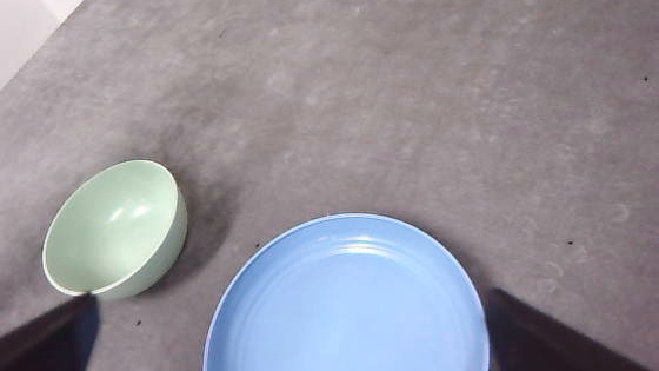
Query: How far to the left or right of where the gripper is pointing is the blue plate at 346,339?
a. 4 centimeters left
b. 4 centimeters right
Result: b.
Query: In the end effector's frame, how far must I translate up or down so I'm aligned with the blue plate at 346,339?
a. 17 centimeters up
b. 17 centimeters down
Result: b.
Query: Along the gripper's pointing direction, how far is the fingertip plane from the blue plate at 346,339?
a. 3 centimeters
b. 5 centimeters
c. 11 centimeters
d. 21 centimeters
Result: d.
